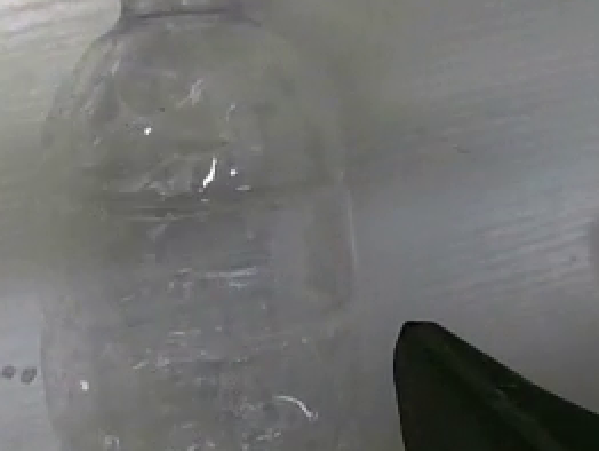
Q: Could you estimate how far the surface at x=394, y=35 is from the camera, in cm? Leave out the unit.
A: 21.7
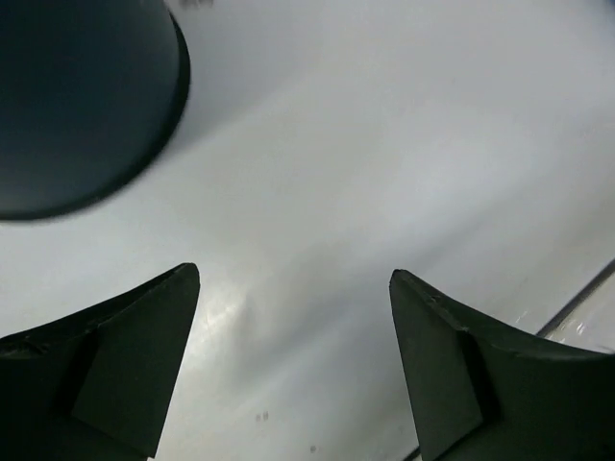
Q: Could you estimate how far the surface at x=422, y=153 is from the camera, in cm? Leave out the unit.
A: 30.6
